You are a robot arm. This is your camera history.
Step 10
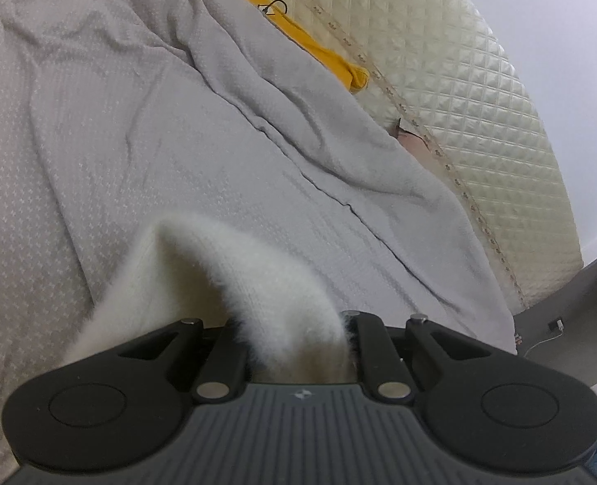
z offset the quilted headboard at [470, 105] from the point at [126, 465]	642 millimeters
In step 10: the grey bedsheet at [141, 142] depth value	221 millimeters
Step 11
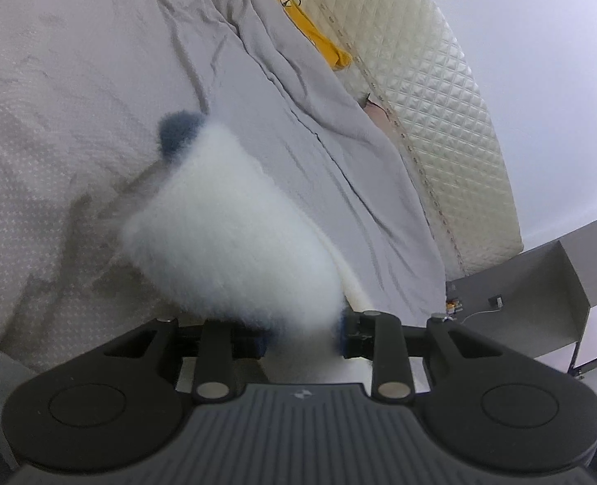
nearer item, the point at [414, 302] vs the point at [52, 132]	the point at [52, 132]
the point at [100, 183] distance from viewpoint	246 millimeters
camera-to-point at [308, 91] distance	707 millimeters
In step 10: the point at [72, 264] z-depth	138 millimeters
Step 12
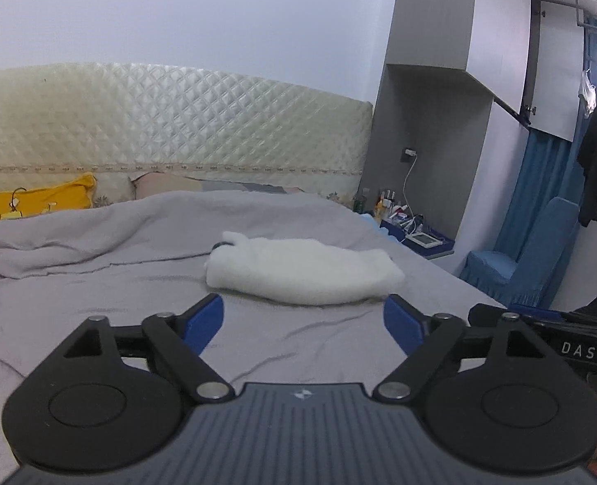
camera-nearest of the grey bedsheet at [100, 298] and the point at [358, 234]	the grey bedsheet at [100, 298]
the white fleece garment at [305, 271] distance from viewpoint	687 millimeters
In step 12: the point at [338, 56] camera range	1254 millimeters
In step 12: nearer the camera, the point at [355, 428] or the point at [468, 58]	the point at [355, 428]
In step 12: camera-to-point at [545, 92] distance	1344 millimeters
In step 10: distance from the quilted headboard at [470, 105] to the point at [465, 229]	369 millimeters
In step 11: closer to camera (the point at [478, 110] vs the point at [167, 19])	the point at [167, 19]
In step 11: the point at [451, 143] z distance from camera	1034 millimeters
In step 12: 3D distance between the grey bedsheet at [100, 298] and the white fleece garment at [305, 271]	458 millimeters
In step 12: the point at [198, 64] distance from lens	979 millimeters
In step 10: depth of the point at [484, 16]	574 millimeters
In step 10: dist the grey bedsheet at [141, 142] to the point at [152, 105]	56 millimeters
